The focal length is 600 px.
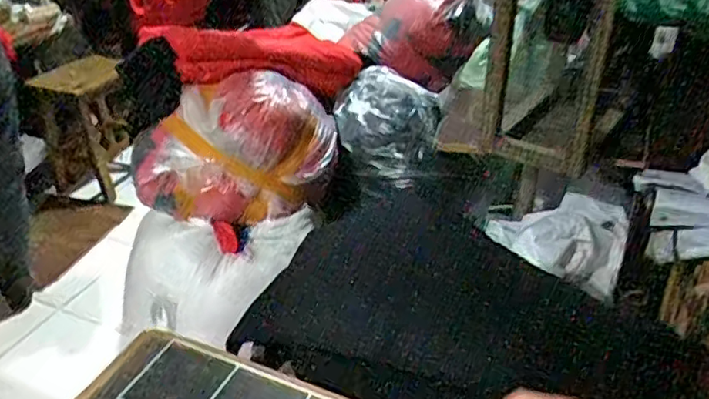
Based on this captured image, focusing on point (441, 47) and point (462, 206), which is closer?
point (462, 206)

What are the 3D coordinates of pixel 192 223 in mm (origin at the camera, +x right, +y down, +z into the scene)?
(-384, 57, 1425)

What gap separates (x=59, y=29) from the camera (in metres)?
2.377

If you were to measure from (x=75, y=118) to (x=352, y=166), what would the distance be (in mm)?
1567

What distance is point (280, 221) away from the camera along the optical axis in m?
1.410

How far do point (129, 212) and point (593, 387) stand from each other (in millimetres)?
1962

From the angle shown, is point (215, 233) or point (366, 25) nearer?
point (215, 233)

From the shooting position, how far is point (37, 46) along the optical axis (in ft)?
7.876

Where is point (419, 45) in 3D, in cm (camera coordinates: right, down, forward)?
(22.2, -52.6, 205.1)

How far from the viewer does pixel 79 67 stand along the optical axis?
2.536 meters

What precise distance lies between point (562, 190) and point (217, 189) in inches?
33.31

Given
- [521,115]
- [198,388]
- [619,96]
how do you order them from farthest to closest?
[521,115]
[619,96]
[198,388]

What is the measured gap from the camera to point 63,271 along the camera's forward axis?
7.256 ft

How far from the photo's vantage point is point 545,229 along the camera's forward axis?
151.2 centimetres

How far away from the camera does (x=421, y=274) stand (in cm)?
124.0

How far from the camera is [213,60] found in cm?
138.8

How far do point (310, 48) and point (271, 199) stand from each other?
0.386 meters

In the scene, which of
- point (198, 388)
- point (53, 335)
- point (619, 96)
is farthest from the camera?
point (53, 335)

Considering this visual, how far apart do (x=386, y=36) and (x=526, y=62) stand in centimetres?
95.2

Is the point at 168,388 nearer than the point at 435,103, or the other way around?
the point at 168,388

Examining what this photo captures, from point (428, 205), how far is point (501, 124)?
0.265 meters

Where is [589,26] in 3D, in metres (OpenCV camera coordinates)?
(0.411, -0.303, 1.056)

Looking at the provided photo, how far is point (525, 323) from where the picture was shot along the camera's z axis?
1.145 metres
